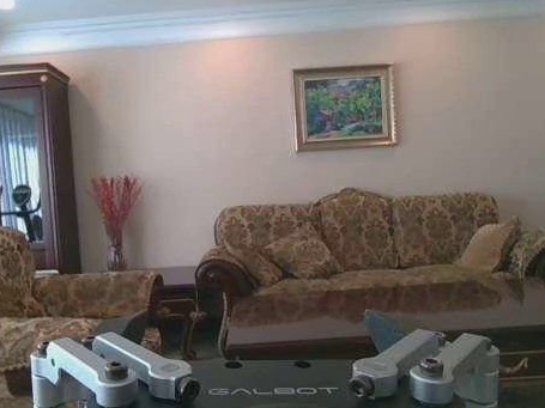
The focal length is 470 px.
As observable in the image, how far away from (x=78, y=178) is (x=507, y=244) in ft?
10.14

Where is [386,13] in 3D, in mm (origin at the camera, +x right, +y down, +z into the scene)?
(879, -1483, 3773)

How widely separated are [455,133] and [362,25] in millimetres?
1117

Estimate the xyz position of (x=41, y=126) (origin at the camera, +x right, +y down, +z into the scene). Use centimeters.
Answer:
(-164.4, -55.5, 323.3)

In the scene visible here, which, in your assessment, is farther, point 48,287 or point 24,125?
point 24,125

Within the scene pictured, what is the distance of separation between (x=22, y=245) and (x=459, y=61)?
3.39 meters

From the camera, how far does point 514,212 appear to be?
12.450ft

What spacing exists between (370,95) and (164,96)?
1.62 metres

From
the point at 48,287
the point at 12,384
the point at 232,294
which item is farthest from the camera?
the point at 232,294

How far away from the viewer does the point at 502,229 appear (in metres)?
3.12

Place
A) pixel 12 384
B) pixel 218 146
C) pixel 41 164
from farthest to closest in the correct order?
pixel 218 146 → pixel 41 164 → pixel 12 384

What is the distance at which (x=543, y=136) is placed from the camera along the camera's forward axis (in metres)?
3.86

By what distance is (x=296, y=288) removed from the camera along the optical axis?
2812 mm

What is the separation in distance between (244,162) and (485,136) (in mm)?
1894

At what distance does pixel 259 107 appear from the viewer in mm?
3733

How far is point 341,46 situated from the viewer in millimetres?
3767

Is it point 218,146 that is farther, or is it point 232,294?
point 218,146

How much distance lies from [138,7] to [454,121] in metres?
2.59

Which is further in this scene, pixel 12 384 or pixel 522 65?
pixel 522 65

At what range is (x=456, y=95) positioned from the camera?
382.0cm

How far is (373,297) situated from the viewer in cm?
228.5

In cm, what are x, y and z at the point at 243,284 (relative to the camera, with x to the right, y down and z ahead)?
(-17.7, 48.5, 283.6)

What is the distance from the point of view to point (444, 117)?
12.520ft
